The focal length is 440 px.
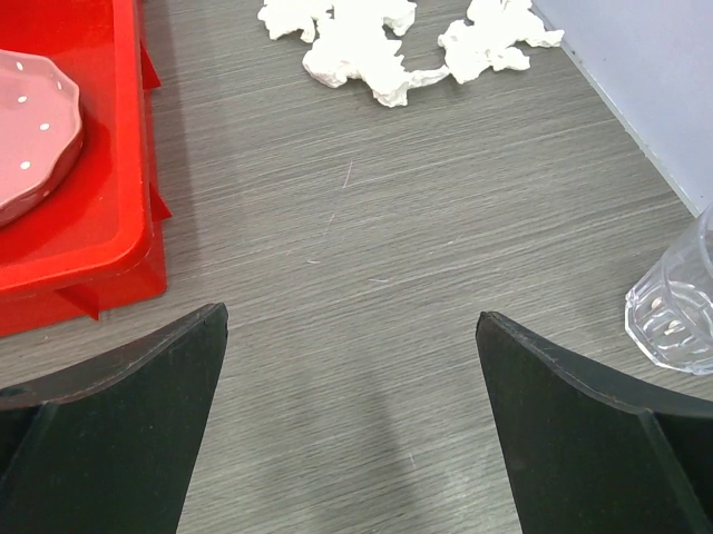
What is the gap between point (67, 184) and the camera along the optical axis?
0.337m

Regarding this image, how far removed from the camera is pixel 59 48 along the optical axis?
16.31 inches

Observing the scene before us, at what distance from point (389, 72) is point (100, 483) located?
0.368 m

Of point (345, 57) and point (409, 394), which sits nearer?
point (409, 394)

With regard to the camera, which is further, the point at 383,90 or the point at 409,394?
the point at 383,90

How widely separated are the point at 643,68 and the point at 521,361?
0.388 metres

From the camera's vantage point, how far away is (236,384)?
0.266 m

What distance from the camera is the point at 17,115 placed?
1.178 feet

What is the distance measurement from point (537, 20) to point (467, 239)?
244mm

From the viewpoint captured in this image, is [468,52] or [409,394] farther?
[468,52]

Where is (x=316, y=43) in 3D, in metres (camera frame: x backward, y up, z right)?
(-0.395, 0.203, -0.038)

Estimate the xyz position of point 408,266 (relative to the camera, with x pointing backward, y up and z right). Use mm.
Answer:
(-303, 0, 35)

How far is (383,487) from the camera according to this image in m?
0.239

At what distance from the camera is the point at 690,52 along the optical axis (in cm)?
33.4

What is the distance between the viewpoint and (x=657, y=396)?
75 millimetres

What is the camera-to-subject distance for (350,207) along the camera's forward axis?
12.83 inches

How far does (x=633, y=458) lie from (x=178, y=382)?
99 mm
